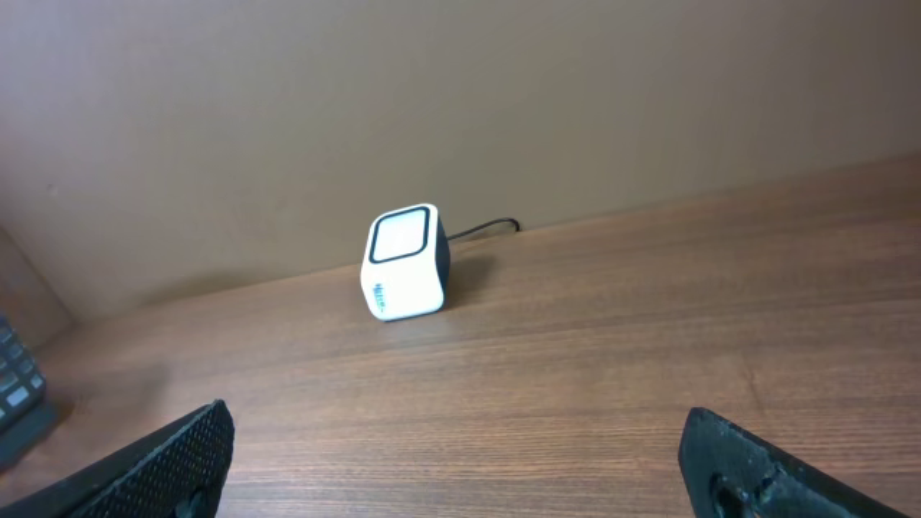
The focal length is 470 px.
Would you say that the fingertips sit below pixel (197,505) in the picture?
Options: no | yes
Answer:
no
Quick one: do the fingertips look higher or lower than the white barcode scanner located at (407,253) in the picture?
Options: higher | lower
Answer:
lower
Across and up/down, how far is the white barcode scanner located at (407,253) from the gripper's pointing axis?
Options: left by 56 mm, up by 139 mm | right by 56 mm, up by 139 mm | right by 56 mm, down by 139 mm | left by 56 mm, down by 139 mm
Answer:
left by 56 mm, down by 139 mm
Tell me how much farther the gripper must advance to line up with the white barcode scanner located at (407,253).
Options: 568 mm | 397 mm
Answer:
397 mm
